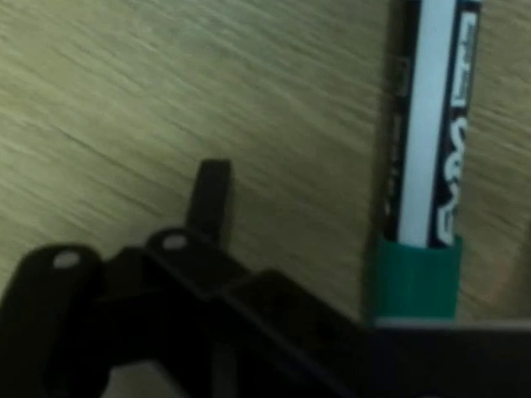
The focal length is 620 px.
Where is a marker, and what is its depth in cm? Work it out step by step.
Pixel: (420, 246)
Endpoints: (393, 120), (466, 127)
Size in pixels = √((466 - 393)² + (127 - 120)²) = 73 px
Real size ≈ 1.8 cm
Distance = focal length × real size / size in pixels = 620 × 1.8 / 73 = 15.3 cm
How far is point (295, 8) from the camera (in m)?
0.17
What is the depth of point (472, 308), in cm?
17.6
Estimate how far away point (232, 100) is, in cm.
16.8
